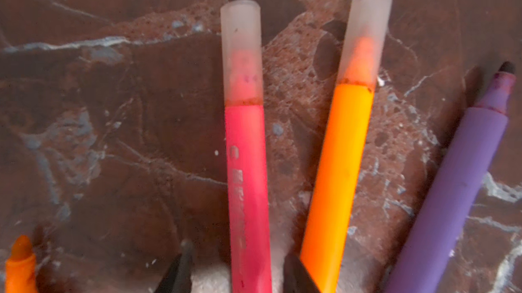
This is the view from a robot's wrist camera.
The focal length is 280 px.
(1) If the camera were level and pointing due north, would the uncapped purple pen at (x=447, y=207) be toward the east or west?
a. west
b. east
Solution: b.
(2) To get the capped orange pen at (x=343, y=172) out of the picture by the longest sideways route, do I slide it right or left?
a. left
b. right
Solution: a.
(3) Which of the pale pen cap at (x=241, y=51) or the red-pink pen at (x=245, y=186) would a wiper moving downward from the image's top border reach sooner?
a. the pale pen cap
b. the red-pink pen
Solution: a.
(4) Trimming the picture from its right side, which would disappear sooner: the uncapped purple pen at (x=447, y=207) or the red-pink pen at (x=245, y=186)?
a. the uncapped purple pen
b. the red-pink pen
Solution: a.
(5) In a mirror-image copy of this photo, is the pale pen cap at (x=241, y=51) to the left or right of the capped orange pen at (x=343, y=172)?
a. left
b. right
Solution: b.
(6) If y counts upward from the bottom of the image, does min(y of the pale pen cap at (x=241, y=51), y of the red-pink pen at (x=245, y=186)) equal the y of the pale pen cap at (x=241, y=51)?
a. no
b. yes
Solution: a.
